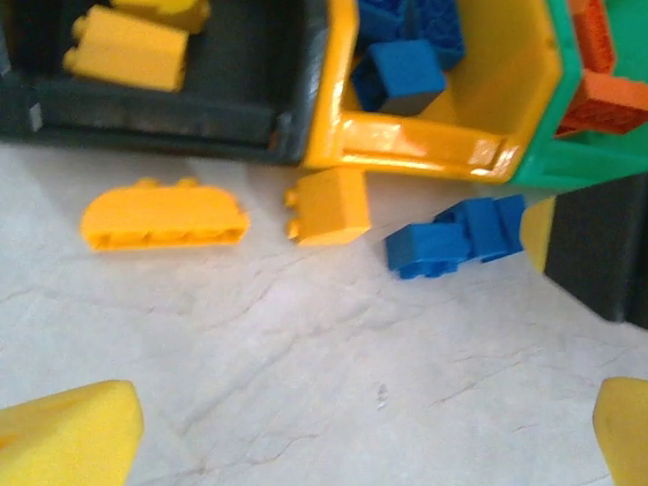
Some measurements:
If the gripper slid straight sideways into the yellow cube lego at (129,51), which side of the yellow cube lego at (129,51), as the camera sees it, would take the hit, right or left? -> right
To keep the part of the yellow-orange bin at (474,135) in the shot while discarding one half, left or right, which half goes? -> left
